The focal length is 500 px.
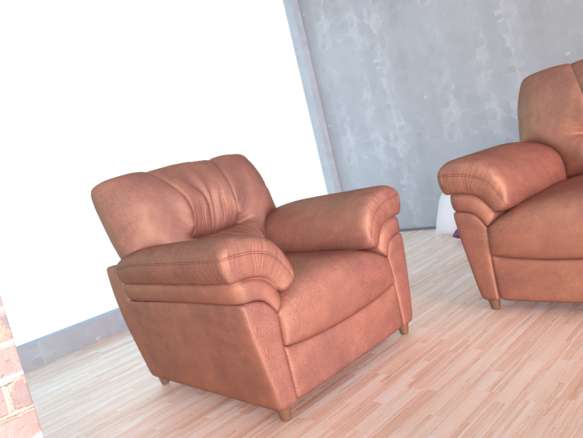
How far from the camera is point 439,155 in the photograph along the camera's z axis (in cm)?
404

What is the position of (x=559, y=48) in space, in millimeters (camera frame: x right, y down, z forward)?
(1730, -1099, 3254)

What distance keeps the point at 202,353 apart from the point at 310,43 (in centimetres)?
363

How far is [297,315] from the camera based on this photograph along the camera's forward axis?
1.63 meters

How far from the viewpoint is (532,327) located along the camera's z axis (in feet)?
6.16

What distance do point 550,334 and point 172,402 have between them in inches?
56.3

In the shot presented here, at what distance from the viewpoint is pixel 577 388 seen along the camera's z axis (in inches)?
55.6

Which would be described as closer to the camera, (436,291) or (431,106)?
(436,291)

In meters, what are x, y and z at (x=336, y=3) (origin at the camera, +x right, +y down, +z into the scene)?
(0.39, -1.87, 4.39)

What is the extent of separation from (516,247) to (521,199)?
208 mm

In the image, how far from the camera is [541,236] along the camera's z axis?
1.87m

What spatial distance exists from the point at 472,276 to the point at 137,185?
5.74 ft

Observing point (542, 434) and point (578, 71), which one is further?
point (578, 71)

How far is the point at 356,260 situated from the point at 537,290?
0.72m

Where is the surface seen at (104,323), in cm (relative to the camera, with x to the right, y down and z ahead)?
(-120, 67, 323)

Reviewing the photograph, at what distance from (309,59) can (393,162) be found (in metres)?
1.28

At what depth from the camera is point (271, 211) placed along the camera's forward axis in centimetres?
248

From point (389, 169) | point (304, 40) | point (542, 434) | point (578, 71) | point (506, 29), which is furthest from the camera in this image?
point (304, 40)

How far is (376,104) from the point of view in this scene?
4.35 meters

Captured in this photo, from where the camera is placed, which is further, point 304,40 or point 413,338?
point 304,40

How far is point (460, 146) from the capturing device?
3.90 metres

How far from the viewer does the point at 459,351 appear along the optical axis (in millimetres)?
1823

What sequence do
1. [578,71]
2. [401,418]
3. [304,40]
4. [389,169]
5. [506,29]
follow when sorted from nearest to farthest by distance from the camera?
[401,418] → [578,71] → [506,29] → [389,169] → [304,40]
